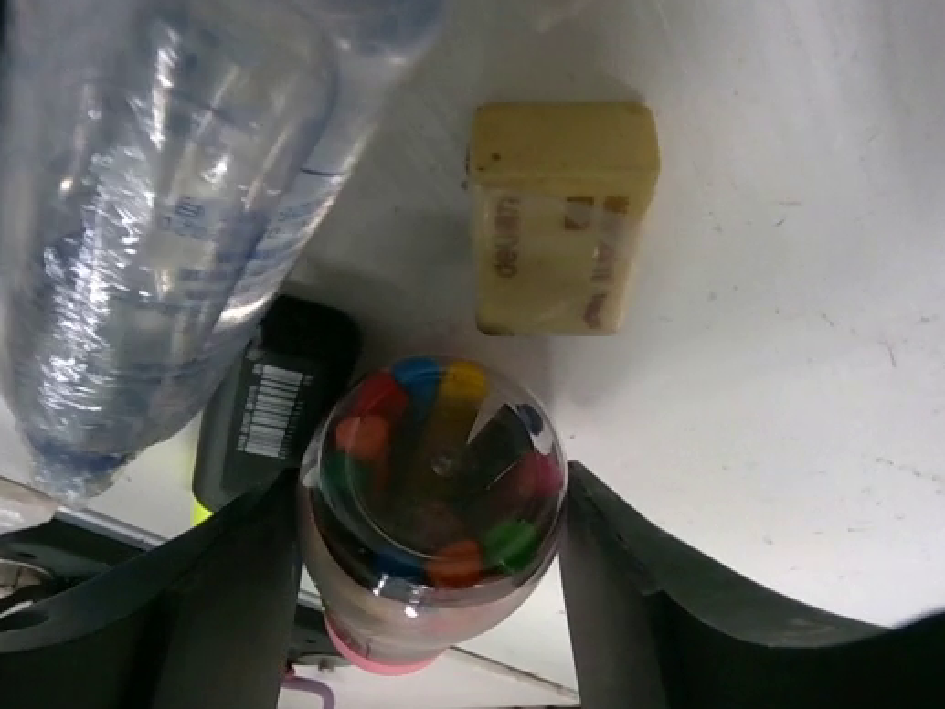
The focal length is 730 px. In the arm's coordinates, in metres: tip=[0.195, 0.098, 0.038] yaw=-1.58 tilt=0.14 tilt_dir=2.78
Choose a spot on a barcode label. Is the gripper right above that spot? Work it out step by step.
Barcode label: pixel (280, 399)
Going straight down, the gripper lands at: (431, 478)
Offset right in the image ~ -0.026 m
Offset up in the image ~ 0.026 m
Image right, in the arm's axes = (cos(yaw), sin(yaw)) = (cos(-1.58), sin(-1.58)) = (-0.009, -1.000)
Image up, in the arm's axes = (-sin(yaw), cos(yaw)) = (1.000, -0.009)
Move = offset right * image right + offset up * image up = -0.026 * (-0.009, -1.000) + 0.026 * (1.000, -0.009) = (0.026, 0.026) m
New position = tip + move = (0.195, 0.098) + (0.026, 0.026) = (0.221, 0.124) m
Distance to move = sqrt(0.026**2 + 0.026**2) = 0.037 m
Lined up (within 0.02 m)? 0.037 >= 0.02, so no
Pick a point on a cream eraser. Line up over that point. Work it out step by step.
Cream eraser: pixel (565, 214)
Going straight down, the gripper lands at: (431, 478)
Offset right in the image ~ 0.018 m
Offset up in the image ~ 0.075 m
Image right, in the arm's axes = (cos(yaw), sin(yaw)) = (cos(-1.58), sin(-1.58)) = (-0.009, -1.000)
Image up, in the arm's axes = (-sin(yaw), cos(yaw)) = (1.000, -0.009)
Move = offset right * image right + offset up * image up = 0.018 * (-0.009, -1.000) + 0.075 * (1.000, -0.009) = (0.075, -0.019) m
New position = tip + move = (0.195, 0.098) + (0.075, -0.019) = (0.270, 0.079) m
Distance to move = sqrt(0.075**2 + (-0.019)**2) = 0.077 m
Lined up before the move (within 0.02 m)? 0.077 >= 0.02, so no
